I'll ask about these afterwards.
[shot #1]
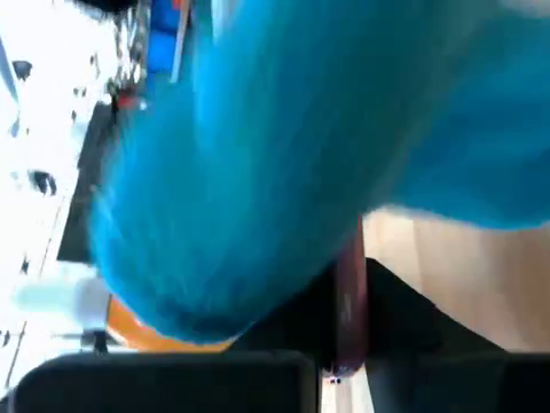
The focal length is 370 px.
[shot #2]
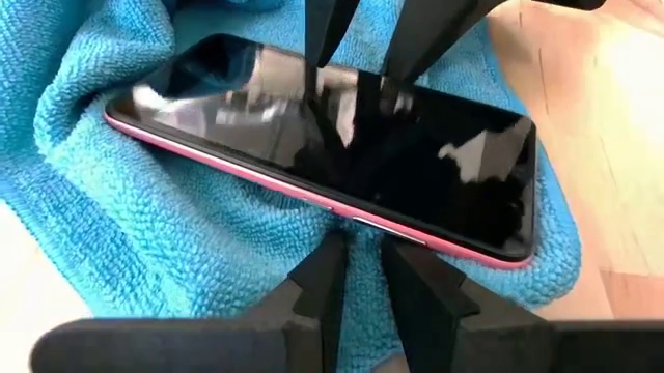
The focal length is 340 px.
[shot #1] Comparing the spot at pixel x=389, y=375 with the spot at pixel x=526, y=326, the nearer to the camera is the spot at pixel x=389, y=375.
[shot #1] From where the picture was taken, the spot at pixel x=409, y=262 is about 0.28 meters away.
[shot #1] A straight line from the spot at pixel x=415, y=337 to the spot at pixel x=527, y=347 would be 0.16 meters long.
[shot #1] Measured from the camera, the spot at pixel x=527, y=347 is 0.18 meters away.
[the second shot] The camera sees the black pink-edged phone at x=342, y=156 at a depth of 0.11 meters.
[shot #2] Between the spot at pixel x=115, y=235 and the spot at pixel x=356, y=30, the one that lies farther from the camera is the spot at pixel x=356, y=30.
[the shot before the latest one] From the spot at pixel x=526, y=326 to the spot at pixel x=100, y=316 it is 0.26 meters.
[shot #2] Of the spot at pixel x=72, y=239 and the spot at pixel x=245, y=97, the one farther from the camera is the spot at pixel x=245, y=97.
